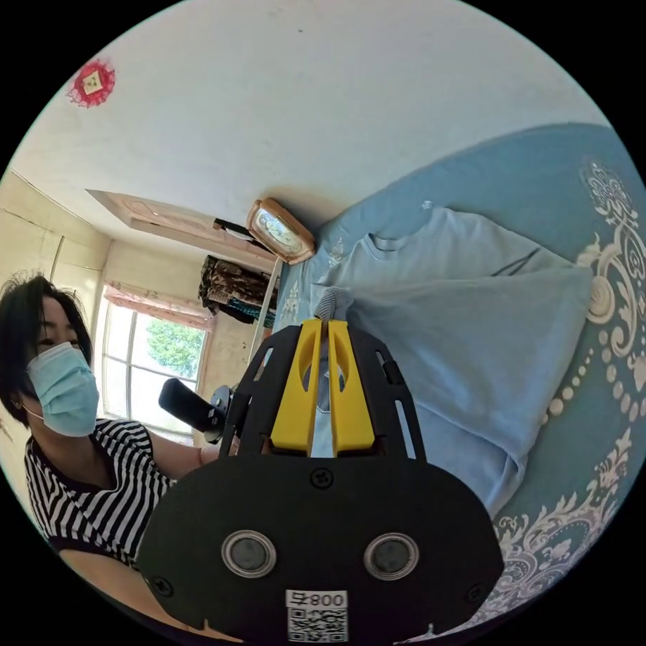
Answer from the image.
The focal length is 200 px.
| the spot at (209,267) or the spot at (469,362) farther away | spot at (209,267) |
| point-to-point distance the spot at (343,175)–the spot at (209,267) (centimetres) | 246.4 |
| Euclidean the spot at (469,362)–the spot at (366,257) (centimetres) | 42.5 |
